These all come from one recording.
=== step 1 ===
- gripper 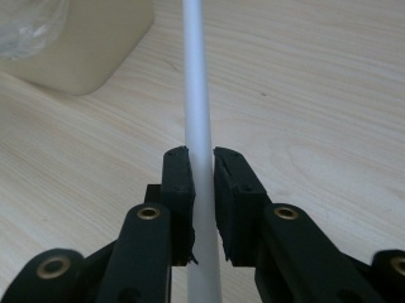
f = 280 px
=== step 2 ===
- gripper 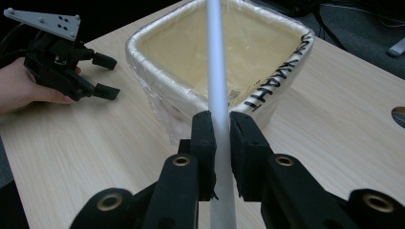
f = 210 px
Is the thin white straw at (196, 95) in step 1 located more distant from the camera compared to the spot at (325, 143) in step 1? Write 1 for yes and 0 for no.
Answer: 0
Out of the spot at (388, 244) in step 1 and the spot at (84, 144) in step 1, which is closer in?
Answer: The spot at (388, 244) in step 1.
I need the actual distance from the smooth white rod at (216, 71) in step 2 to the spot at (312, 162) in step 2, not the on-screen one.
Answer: About 24.2 centimeters.
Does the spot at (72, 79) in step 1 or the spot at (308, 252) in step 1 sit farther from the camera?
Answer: The spot at (72, 79) in step 1.
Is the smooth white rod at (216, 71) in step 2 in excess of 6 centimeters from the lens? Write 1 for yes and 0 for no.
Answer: 1
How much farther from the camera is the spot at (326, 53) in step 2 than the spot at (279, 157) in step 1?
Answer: 21.9 centimeters.
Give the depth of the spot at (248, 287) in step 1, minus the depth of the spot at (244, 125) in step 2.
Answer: 7.3 centimeters.
